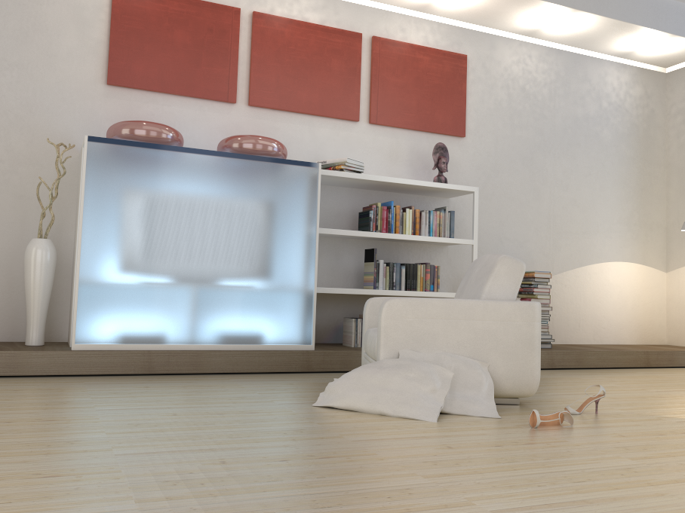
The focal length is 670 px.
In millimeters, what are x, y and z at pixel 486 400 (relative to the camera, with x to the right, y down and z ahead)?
(740, 738, 3456)

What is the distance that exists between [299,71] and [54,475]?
4.29 meters

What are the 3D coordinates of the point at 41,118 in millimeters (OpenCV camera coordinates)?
(-2200, -1010, 4843)

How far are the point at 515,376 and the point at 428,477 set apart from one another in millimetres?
1610

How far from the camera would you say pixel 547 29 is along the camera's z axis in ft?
21.4

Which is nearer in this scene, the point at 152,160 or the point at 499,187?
the point at 152,160

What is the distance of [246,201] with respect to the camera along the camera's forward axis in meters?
4.75

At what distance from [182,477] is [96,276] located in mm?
2575

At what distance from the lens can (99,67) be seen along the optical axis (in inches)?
198

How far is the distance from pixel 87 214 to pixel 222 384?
1414 mm

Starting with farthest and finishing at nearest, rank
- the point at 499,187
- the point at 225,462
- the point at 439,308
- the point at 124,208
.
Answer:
the point at 499,187 > the point at 124,208 > the point at 439,308 > the point at 225,462

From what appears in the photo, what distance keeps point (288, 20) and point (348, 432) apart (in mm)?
3941

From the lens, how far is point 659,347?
6.78 metres

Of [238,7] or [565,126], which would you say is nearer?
[238,7]

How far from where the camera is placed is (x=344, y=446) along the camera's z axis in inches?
101

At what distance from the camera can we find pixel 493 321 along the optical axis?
3651mm

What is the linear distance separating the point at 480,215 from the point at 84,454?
4785 millimetres

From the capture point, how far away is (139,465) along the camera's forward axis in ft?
7.12

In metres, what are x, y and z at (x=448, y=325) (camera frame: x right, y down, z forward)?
(0.57, 0.37, 3.63)

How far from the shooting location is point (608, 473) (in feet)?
7.61

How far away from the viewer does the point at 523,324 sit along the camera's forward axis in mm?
3668

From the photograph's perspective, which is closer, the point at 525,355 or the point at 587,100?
the point at 525,355

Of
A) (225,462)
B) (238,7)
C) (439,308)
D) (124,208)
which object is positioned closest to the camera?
(225,462)
